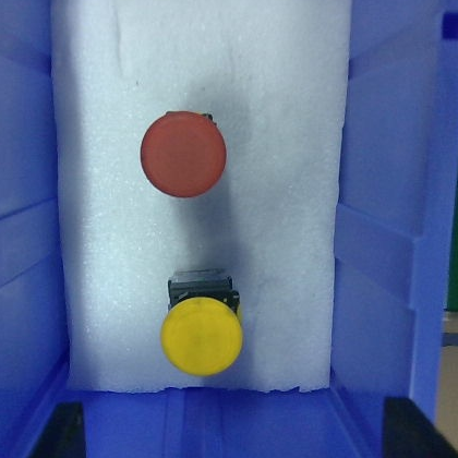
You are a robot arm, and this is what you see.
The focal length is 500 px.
Prompt: For a two-finger grasp, how wide is the yellow button?
Response: 3.7cm

Prompt: Before I do anything, I need to know how wide the red cap is.
Response: 3.7cm

Prompt: Need depth of the red cap from the camera.
Response: 21.8cm

